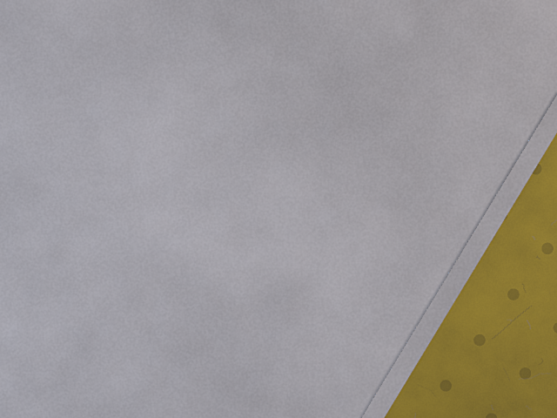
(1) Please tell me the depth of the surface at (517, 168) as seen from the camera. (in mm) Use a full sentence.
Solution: Seen from the camera, the surface at (517, 168) lies at a depth of 468 mm.
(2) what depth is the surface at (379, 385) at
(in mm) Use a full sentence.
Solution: The distance from the camera to the surface at (379, 385) comes out to 473 mm.
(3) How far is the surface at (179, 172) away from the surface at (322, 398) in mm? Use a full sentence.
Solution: A string stretched from the surface at (179, 172) to the surface at (322, 398) would measure 84 mm.
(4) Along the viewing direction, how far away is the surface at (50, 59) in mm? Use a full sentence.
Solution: From where the picture was taken, the surface at (50, 59) is about 467 mm away.
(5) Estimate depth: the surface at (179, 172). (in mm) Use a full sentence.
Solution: From the lens, the surface at (179, 172) is about 469 mm away.
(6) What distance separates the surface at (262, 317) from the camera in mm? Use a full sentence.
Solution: The surface at (262, 317) is at a depth of 472 mm.
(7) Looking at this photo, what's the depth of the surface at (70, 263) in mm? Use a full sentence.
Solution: Looking through the camera, the surface at (70, 263) is about 471 mm away.
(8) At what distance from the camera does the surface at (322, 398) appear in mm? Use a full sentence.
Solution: The depth at the surface at (322, 398) is 473 mm.
